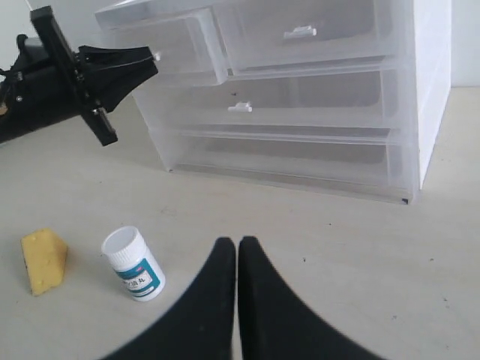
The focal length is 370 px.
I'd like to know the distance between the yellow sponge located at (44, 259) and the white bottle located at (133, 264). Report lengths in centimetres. 16
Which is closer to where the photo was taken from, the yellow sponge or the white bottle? white bottle
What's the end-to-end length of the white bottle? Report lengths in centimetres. 8
